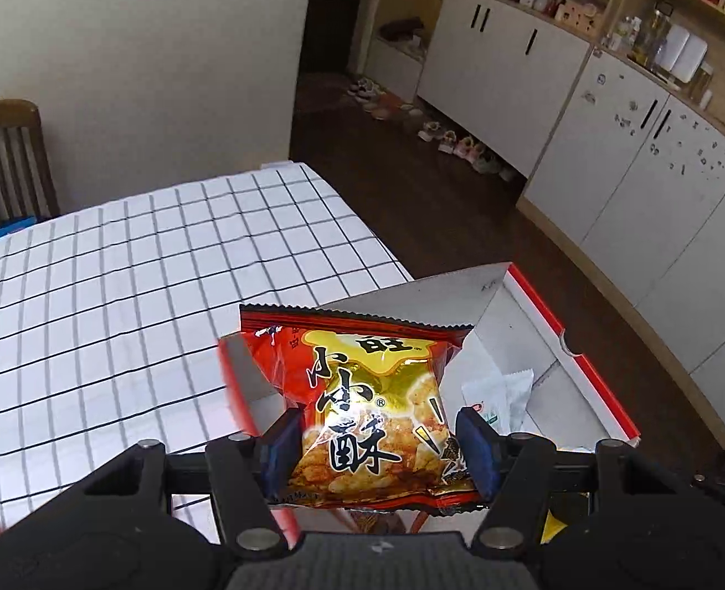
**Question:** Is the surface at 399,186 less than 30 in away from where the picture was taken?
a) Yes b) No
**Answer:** b

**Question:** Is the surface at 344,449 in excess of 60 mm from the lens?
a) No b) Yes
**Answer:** b

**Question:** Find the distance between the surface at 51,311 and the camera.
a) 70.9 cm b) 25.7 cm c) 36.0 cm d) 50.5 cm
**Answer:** c

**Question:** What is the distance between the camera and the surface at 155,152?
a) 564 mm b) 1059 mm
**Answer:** b

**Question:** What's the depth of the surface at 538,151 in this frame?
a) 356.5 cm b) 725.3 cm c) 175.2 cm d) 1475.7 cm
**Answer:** c

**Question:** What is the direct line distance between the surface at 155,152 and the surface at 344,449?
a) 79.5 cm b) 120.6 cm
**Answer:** b

